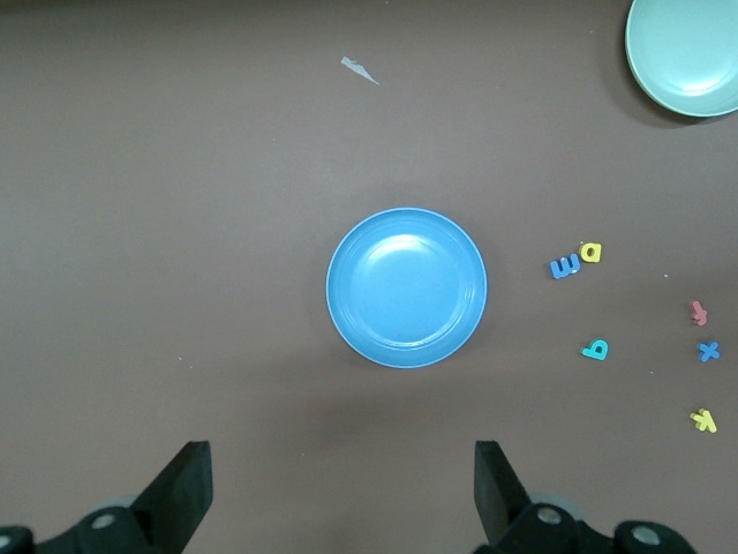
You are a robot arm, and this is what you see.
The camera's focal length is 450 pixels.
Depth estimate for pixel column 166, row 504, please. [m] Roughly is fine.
roughly 0.12 m
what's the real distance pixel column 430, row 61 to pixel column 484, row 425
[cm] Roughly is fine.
roughly 47 cm
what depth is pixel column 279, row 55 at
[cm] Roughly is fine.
roughly 55 cm
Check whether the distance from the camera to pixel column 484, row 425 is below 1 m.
yes
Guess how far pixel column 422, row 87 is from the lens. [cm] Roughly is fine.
roughly 56 cm
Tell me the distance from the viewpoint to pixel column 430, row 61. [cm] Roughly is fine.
roughly 56 cm
